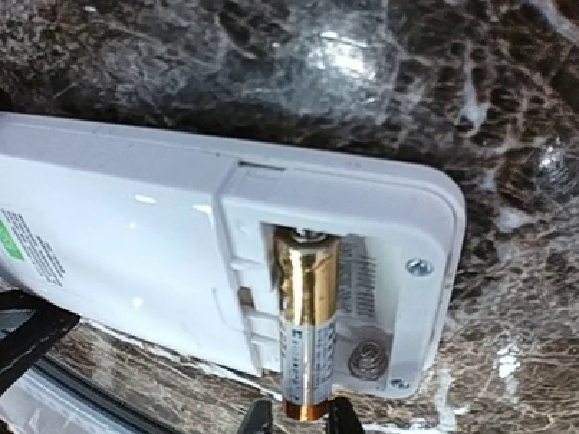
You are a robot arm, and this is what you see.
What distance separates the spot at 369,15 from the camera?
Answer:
6.1 cm or so.
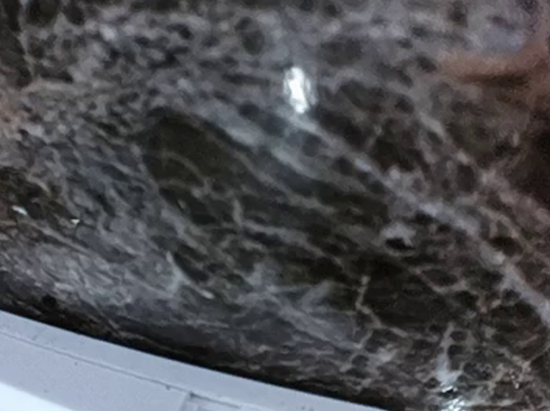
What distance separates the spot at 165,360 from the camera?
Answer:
7.9 cm or so.
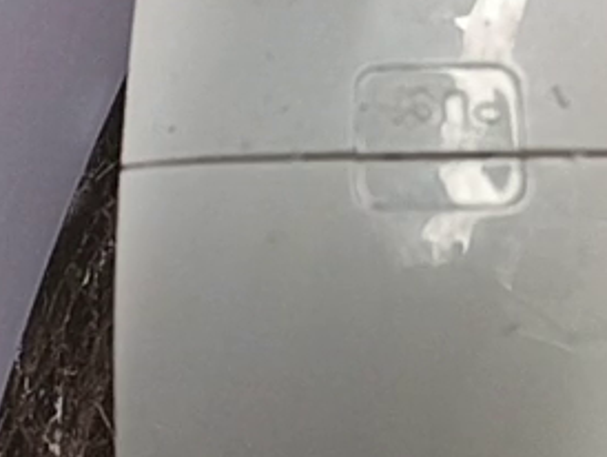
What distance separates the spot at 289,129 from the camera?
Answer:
6.2 cm or so.
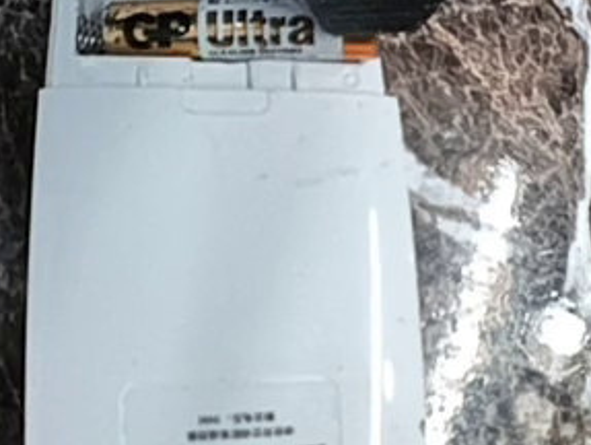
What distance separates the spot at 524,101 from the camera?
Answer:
13.0 cm or so.
